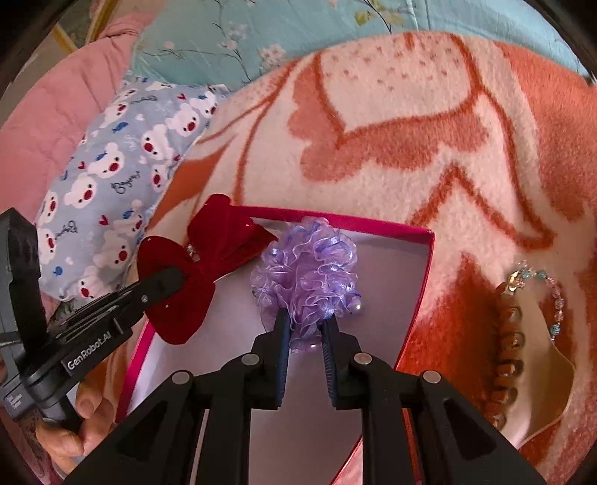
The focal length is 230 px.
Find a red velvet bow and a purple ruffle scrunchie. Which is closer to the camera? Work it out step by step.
Red velvet bow: at (224, 238), depth ≈ 18.5 cm
Purple ruffle scrunchie: at (305, 275), depth ≈ 12.3 cm
Depths: 12.3 < 18.5
Answer: purple ruffle scrunchie
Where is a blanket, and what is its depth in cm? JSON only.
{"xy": [467, 138], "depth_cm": 14.7}
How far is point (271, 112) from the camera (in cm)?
28.4
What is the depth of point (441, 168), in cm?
15.3
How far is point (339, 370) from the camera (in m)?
0.07
